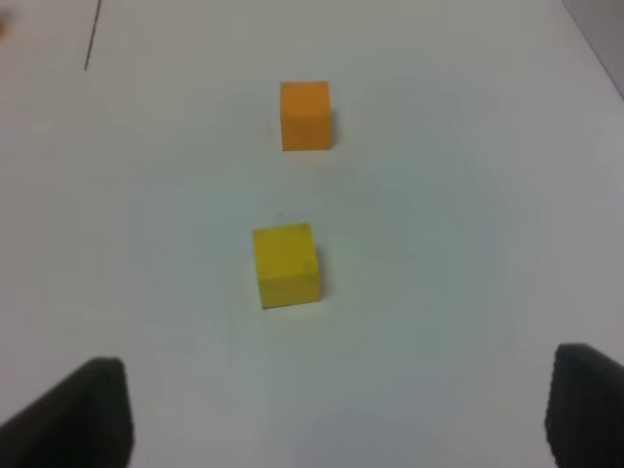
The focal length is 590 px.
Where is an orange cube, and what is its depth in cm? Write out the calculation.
Pixel: (306, 107)
Edges: (306, 82), (306, 149)
Size in pixels = 149 - 82 = 67 px
Actual size ≈ 5.5 cm
Depth = focal length × actual size / size in pixels = 590 × 5.5 / 67 = 48.4 cm
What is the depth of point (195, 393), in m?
0.370
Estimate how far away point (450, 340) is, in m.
0.395
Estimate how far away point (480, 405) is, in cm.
36.8
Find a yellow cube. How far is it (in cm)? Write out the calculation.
Pixel: (287, 262)
Edges: (282, 226), (292, 304)
Size in pixels = √((292 - 282)² + (304 - 226)²) = 79 px
Actual size ≈ 5.4 cm
Depth = focal length × actual size / size in pixels = 590 × 5.4 / 79 = 40.3 cm
